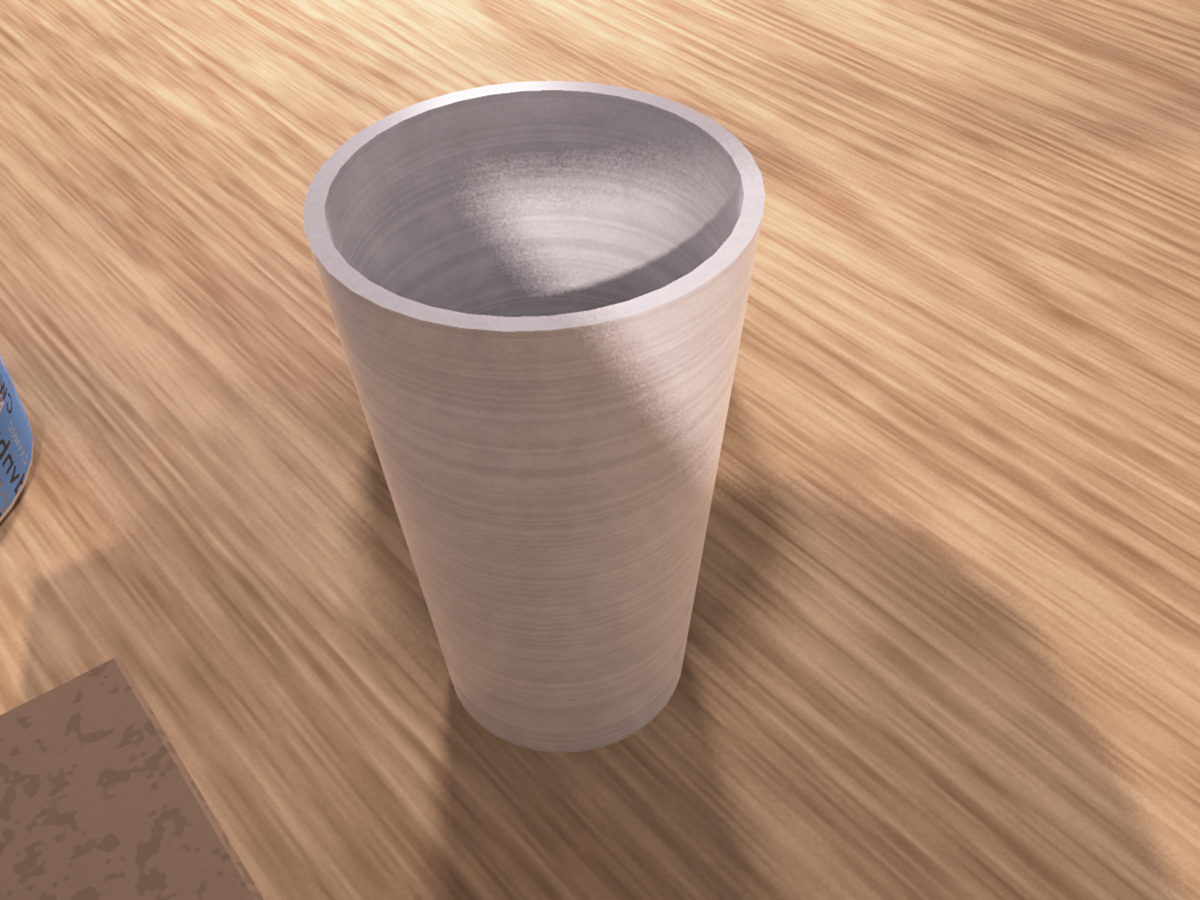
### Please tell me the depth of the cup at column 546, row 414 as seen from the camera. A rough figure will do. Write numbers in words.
One hundred seventy-eight millimetres.

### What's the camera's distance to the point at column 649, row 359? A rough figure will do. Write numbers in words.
One hundred seventy-six millimetres.

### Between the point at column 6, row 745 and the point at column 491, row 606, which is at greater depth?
The point at column 491, row 606.

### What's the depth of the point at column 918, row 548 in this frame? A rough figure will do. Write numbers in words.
Two hundred eighty-two millimetres.

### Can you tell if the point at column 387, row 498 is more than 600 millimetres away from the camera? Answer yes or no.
No.

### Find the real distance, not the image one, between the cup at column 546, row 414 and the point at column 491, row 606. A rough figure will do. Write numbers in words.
Forty-eight millimetres.

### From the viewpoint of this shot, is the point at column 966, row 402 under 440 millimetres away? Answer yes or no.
Yes.

